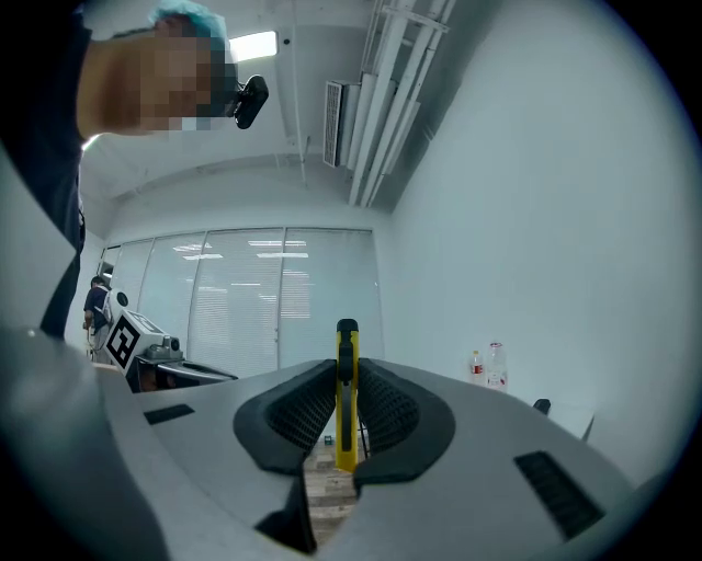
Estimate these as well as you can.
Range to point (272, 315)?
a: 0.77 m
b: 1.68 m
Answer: b
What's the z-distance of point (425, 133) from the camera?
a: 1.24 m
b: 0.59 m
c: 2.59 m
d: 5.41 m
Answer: a
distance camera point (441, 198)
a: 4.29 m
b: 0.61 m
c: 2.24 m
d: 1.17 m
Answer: d
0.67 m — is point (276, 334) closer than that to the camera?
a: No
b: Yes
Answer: a
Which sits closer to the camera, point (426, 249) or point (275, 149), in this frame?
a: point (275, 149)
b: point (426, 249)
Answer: b
